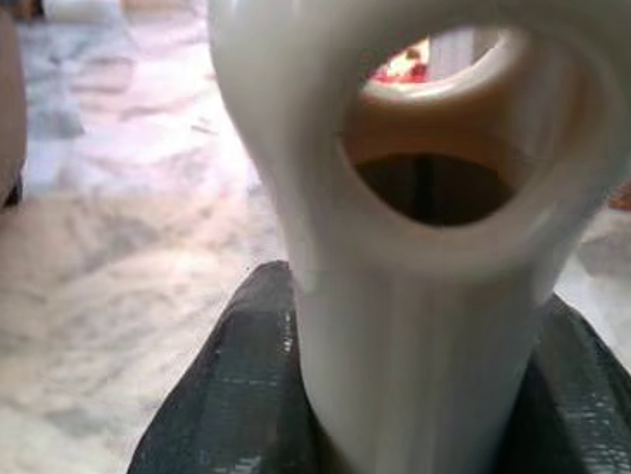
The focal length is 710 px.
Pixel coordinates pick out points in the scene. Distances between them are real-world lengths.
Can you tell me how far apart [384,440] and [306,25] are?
3.8 cm

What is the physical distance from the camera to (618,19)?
0.064 m

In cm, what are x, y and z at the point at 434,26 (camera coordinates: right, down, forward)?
(1.1, -1.9, 6.4)

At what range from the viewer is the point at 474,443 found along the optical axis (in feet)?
0.216

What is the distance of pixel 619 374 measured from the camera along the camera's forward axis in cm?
7.4

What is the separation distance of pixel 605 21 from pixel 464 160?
0.018m

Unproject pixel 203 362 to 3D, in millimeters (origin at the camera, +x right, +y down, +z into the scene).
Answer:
(-12, 13, 75)

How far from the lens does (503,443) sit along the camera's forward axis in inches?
2.89

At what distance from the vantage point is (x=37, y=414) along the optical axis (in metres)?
1.152

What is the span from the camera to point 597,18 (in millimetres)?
64

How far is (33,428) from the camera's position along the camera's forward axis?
112.7 cm

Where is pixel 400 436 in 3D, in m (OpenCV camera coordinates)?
(0.008, 0.018, 0.063)

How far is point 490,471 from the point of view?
7.4 centimetres

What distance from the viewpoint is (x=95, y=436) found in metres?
1.110

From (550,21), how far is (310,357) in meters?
0.038
